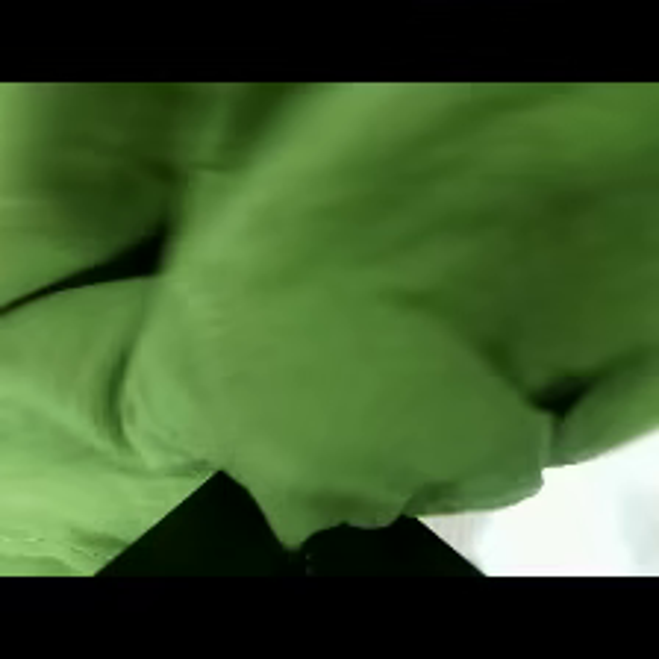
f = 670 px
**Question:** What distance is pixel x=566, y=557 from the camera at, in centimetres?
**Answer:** 17.6

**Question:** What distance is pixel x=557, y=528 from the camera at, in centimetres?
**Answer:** 17.4

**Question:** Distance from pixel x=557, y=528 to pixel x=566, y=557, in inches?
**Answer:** 0.3

